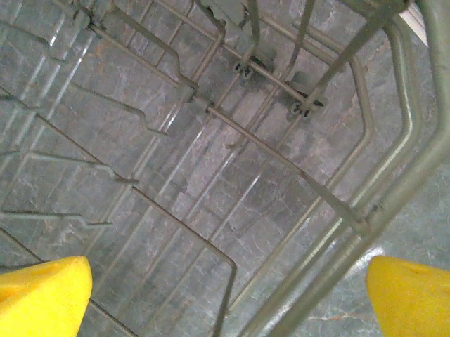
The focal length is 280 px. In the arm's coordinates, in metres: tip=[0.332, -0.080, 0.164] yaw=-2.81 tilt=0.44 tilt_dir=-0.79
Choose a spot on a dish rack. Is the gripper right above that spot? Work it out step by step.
Dish rack: pixel (36, 87)
Spot straight below the gripper: (262, 196)
Gap right in the image ≈ -0.220 m
Gap up in the image ≈ 0.102 m
Image right, in the arm's axes = (cos(yaw), sin(yaw)) = (cos(-2.81), sin(-2.81)) = (-0.946, -0.326)
Image up, in the arm's axes = (-sin(yaw), cos(yaw)) = (0.326, -0.946)
Move = gap right · image right + gap up · image up = -0.220 · (-0.946, -0.326) + 0.102 · (0.326, -0.946) = (0.241, -0.025) m
New position = tip + move = (0.332, -0.080) + (0.241, -0.025) = (0.573, -0.105) m
Length of the move = √(0.241² + (-0.025)²) = 0.242 m
Lined up (within 0.02 m)? 0.242 ≥ 0.02, so no
